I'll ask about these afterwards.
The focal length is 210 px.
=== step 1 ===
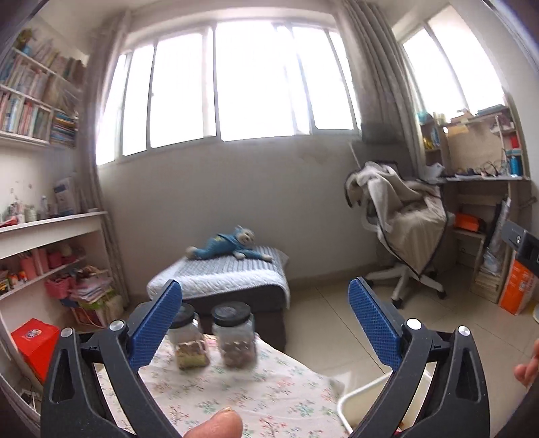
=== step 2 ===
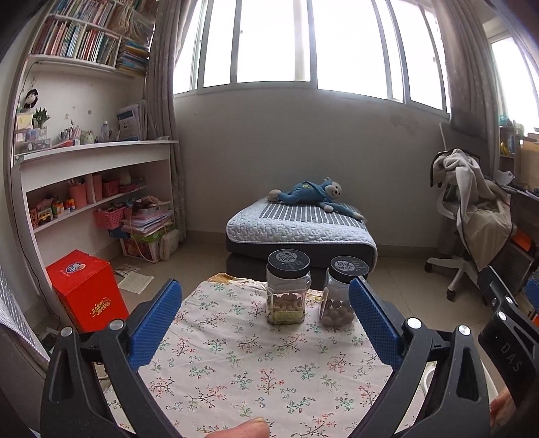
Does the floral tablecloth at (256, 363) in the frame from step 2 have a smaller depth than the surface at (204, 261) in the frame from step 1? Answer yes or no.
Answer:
Yes
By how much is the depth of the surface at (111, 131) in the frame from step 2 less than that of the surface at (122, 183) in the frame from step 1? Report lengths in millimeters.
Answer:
220
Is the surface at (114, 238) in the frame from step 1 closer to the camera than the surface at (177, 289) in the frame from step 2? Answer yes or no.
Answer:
No
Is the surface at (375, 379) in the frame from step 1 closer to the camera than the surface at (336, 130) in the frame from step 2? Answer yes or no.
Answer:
Yes
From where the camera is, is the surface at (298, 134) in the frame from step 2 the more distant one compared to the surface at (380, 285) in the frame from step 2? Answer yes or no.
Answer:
Yes
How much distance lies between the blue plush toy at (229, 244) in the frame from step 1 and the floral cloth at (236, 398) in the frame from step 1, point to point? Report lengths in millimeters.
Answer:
773
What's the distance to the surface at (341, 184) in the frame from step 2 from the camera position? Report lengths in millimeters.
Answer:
1191
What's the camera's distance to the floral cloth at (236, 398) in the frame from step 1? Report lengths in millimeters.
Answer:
329
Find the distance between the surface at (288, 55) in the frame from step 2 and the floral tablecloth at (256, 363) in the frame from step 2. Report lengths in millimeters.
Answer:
1525
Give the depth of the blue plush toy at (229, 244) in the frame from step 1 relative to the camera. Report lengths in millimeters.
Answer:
1044
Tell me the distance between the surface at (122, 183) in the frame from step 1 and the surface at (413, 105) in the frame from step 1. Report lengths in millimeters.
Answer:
2225
